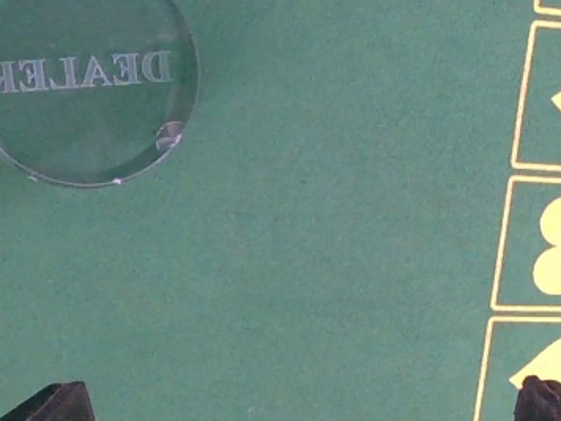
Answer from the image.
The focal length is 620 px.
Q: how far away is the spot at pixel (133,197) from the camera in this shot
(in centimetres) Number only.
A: 17.3
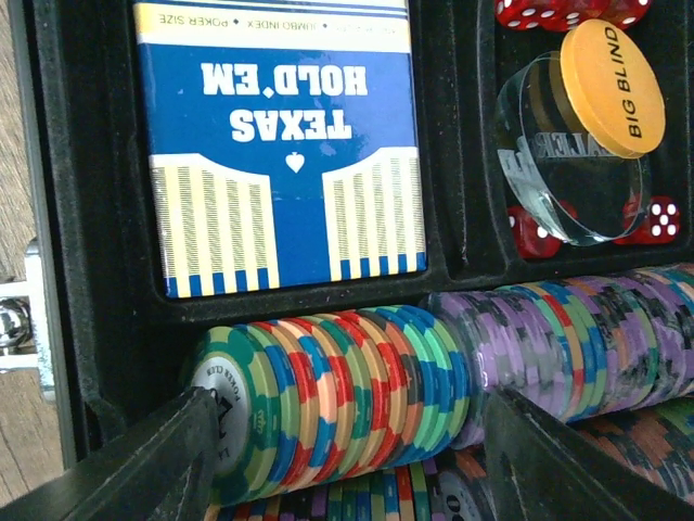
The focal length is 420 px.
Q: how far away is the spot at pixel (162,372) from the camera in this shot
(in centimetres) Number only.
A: 10.0
